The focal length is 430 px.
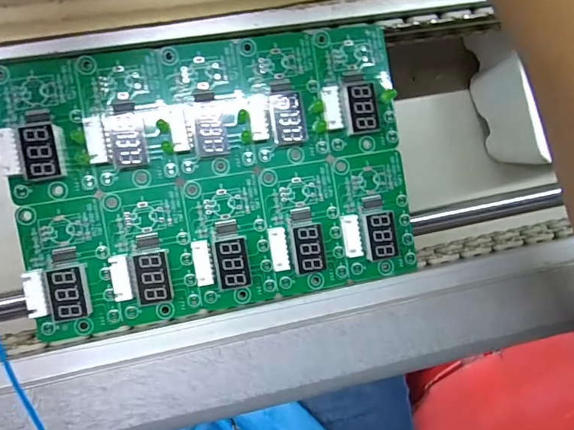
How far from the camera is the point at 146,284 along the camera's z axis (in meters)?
0.191

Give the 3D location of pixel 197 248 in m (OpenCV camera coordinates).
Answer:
(-0.041, 0.015, 0.197)

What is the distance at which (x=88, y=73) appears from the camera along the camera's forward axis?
192 millimetres

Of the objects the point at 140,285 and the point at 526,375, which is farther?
the point at 526,375

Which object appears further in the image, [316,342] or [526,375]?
[526,375]

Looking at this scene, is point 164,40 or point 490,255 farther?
point 490,255

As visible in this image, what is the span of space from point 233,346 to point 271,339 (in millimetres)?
18

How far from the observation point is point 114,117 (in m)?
0.191

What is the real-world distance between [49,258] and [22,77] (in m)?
0.081

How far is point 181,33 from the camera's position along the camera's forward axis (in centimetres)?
19.5

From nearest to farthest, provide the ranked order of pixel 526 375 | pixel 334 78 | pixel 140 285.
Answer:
pixel 140 285 → pixel 334 78 → pixel 526 375

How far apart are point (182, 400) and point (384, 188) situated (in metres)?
0.138

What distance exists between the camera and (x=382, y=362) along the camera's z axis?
8.14 inches

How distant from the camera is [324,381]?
0.202 metres

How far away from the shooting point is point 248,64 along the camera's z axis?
0.672ft

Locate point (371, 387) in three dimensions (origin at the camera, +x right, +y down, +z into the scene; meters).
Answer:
(0.075, 0.154, 0.385)

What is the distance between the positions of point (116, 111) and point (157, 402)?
131mm

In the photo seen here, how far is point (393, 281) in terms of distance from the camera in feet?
0.711

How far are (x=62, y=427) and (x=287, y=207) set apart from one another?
13.8 centimetres

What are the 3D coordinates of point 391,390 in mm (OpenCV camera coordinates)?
(97, 163, 403)

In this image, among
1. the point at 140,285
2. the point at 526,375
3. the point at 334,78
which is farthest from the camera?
the point at 526,375

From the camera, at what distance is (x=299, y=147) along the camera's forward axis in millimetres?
210

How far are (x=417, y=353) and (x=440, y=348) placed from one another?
0.041 feet
